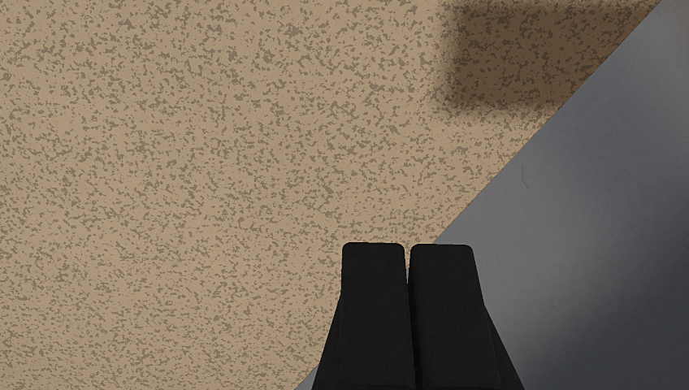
Which object has the greater depth, the spot at pixel (x=589, y=387) or the spot at pixel (x=263, y=152)? -> the spot at pixel (x=589, y=387)
More than 10 cm between the camera and the spot at pixel (x=483, y=169)? Yes or no? -> yes
what is distance of the box at (x=248, y=166) to the camera
Measure in cm. No need to be exact. -> 21 cm
